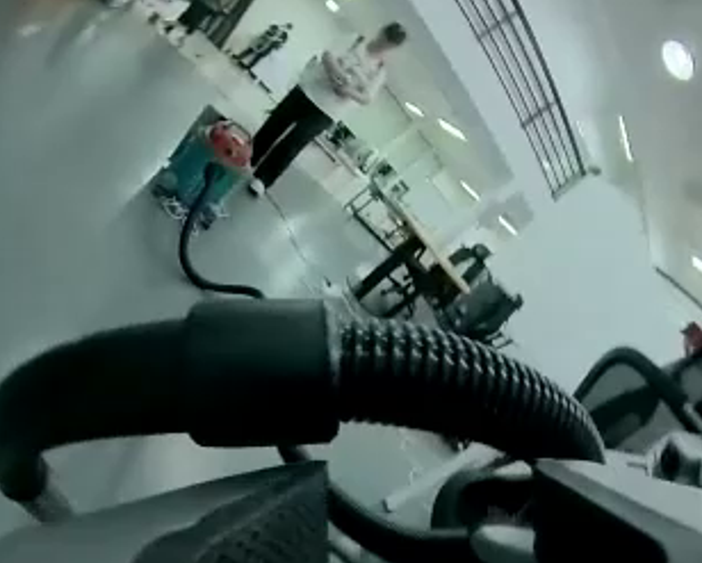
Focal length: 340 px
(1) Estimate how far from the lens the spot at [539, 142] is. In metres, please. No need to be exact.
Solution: 4.9
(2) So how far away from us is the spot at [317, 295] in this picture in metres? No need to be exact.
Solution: 2.4
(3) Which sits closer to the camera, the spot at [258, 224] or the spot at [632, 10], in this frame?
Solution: spot at [258, 224]
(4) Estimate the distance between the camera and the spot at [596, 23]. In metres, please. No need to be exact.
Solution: 3.8
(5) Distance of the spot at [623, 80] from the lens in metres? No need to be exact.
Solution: 4.2
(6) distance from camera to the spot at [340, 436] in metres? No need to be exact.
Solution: 1.5
